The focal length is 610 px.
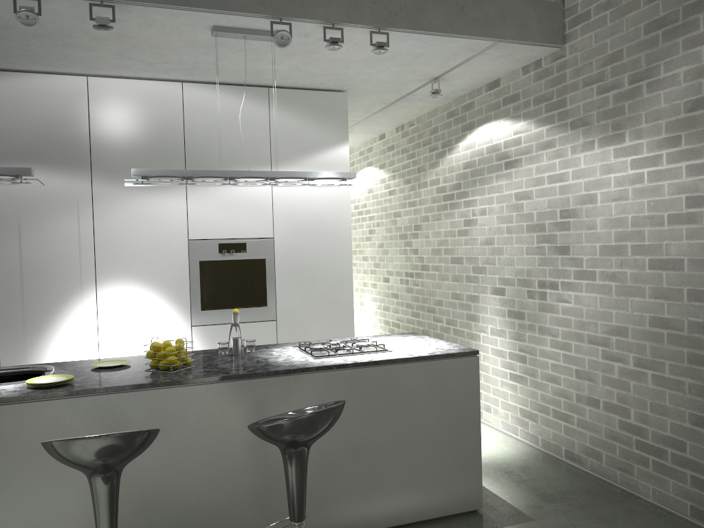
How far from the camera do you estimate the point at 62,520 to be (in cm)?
289

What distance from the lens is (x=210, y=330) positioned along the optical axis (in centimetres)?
498

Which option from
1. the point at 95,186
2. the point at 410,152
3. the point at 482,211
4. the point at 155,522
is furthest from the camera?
the point at 410,152

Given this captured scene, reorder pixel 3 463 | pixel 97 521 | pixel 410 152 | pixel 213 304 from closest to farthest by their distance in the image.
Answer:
1. pixel 97 521
2. pixel 3 463
3. pixel 213 304
4. pixel 410 152

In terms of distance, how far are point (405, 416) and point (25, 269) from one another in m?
3.02

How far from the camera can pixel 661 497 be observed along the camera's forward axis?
367cm

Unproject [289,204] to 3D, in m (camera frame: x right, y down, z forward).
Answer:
(-0.53, -0.51, 5.19)

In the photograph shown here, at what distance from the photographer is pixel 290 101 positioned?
17.0 feet

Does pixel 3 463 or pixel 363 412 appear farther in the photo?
pixel 363 412

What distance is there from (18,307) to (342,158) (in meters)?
2.82

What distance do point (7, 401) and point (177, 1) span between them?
228 cm

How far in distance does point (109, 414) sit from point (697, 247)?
3216 mm

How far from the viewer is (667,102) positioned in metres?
3.51

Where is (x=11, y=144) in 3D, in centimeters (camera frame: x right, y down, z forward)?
(-250, -88, 447)

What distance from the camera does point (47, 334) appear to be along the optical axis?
4572 millimetres

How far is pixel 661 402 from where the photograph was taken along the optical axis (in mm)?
3640

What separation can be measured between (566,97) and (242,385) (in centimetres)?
299

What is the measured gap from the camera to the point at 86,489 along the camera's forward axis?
293 centimetres

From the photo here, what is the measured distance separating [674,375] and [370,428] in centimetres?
180

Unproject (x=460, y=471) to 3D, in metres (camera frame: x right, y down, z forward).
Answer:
(0.65, 1.23, 3.63)

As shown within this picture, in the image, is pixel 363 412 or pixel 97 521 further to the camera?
pixel 363 412

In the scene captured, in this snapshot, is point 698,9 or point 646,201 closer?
point 698,9

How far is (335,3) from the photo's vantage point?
3733mm
